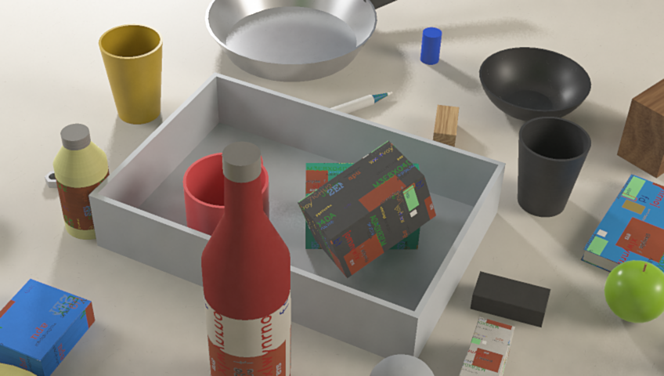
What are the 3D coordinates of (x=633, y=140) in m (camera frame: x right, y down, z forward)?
(0.371, -0.058, 1.253)

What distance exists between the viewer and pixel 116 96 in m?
1.283

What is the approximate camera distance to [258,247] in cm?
83.2

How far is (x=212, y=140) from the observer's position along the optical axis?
1.281 meters

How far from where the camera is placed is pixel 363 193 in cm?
102.5

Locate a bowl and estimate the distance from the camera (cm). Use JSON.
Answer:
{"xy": [534, 82], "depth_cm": 138.5}

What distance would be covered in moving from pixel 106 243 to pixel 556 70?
644 mm

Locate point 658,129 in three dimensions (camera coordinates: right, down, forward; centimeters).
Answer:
(39.0, -7.0, 121.6)

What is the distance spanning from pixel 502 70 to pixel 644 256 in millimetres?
364

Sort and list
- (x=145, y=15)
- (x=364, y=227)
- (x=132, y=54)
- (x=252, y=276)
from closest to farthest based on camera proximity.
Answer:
(x=252, y=276) → (x=364, y=227) → (x=132, y=54) → (x=145, y=15)

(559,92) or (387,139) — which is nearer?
(387,139)

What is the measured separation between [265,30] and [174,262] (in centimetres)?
49.3

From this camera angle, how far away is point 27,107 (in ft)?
4.354

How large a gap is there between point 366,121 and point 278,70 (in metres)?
0.206

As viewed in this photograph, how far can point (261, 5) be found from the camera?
4.966 ft

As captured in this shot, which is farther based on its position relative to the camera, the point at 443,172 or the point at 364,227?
the point at 443,172

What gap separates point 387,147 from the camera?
105.3cm

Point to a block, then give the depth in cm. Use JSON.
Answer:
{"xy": [510, 298], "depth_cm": 106.3}

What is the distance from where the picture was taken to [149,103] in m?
1.288
